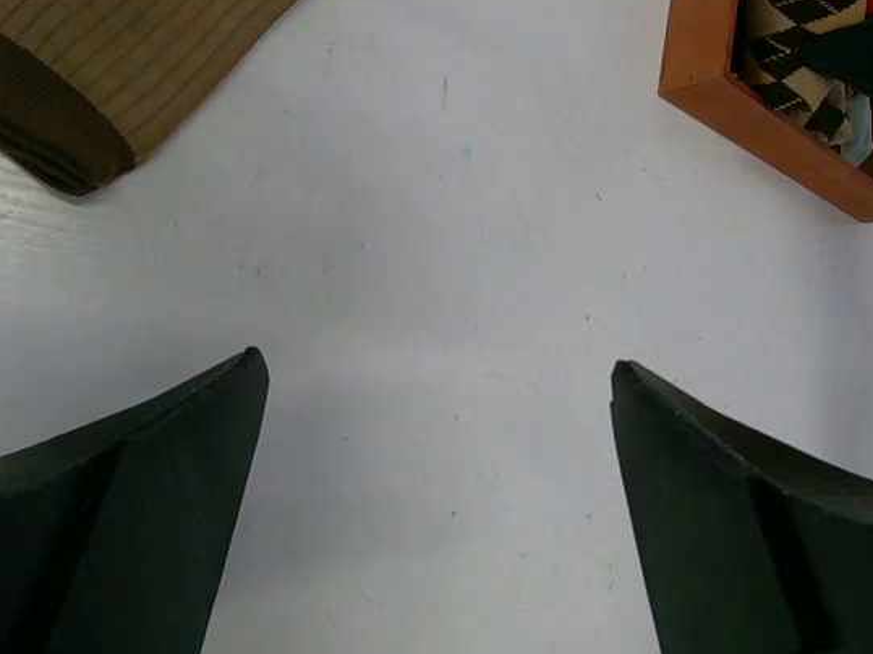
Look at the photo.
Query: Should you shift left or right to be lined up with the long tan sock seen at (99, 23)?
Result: Hmm, left.
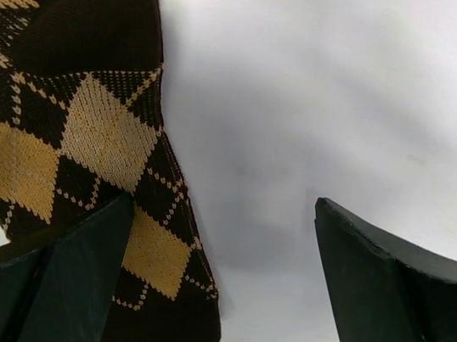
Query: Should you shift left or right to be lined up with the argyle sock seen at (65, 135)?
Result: Hmm, left.
